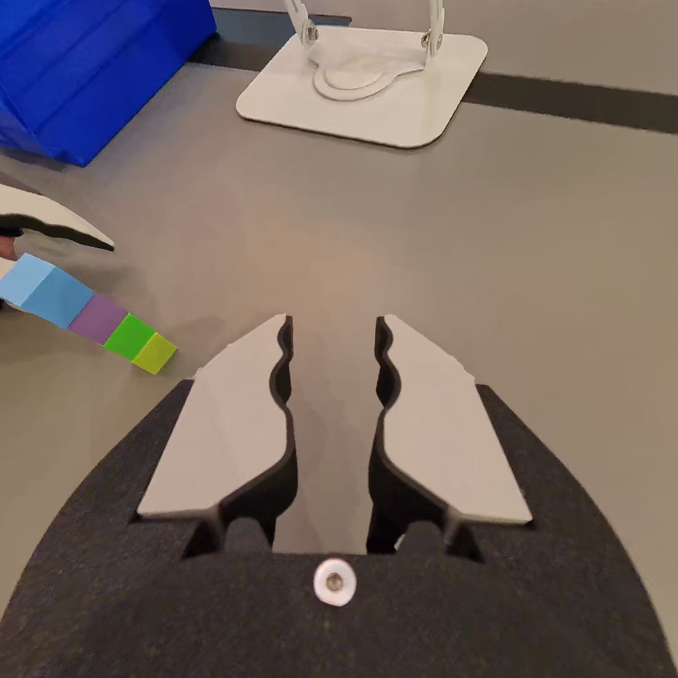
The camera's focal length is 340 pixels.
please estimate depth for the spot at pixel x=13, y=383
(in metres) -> 0.264 metres
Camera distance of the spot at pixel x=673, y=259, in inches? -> 8.9 inches
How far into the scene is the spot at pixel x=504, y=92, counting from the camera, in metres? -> 0.320 metres
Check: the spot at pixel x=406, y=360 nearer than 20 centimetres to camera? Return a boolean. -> true
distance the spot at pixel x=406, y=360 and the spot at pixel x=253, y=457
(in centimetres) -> 5.2 centimetres
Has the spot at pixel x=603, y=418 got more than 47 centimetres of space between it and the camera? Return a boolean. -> false
